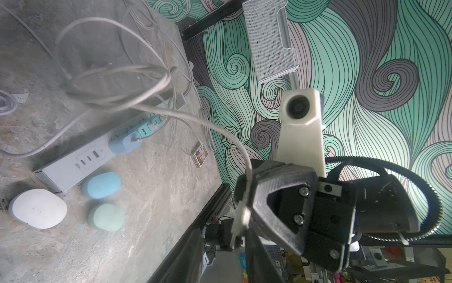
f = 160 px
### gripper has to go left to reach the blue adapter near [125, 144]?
yes

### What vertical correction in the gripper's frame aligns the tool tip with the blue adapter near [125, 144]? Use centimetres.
4.8 down

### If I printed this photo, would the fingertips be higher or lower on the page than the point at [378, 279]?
higher

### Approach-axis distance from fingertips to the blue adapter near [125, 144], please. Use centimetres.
20.6

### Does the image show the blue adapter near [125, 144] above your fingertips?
yes

